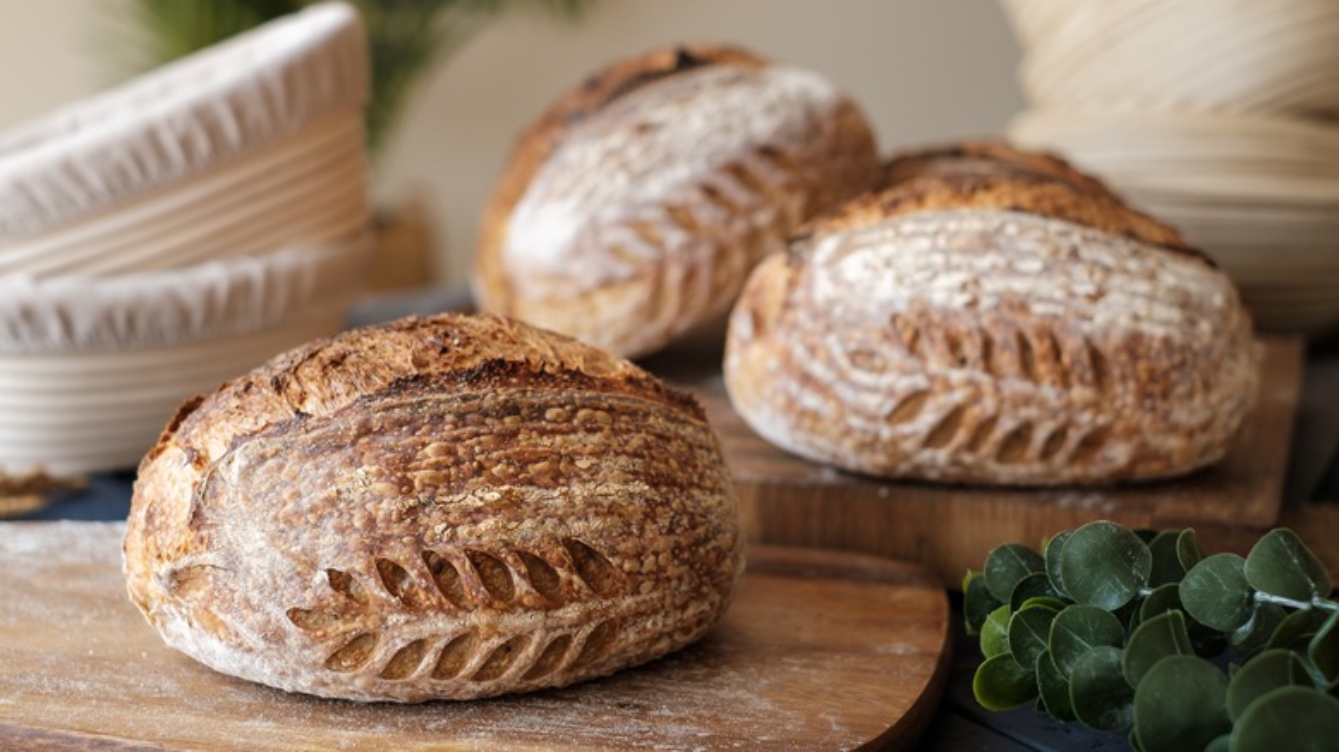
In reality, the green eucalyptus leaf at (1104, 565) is 1.3 inches wide.
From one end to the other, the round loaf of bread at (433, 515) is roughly 8.8 inches.
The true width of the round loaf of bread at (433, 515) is 5.5 inches.
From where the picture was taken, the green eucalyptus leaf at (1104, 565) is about 31.8 inches away.
